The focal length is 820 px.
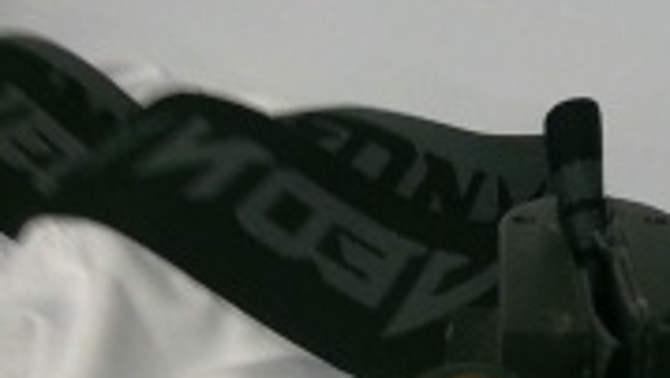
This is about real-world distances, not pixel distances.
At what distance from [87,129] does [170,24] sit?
8.2 cm

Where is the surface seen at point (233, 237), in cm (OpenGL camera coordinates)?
(-2.1, -1.1, -18.4)

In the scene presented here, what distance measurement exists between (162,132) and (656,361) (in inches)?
6.19

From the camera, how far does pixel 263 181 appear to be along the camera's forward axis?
0.633ft

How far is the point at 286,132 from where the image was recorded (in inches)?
8.02

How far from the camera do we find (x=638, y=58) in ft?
0.69

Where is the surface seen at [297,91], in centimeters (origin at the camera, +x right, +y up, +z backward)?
(-0.9, 2.8, -24.2)

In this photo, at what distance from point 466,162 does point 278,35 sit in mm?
94

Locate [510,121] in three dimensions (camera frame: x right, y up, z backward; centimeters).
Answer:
(4.6, 1.8, -20.8)

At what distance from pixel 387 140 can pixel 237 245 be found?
0.146 ft

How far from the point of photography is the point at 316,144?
201 mm

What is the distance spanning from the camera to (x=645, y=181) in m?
0.18

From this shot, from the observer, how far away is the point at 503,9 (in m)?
0.24

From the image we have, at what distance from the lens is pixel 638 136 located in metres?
0.19

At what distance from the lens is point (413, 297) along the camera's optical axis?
0.17 m

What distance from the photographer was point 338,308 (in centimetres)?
16.9

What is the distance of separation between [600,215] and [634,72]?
0.389ft
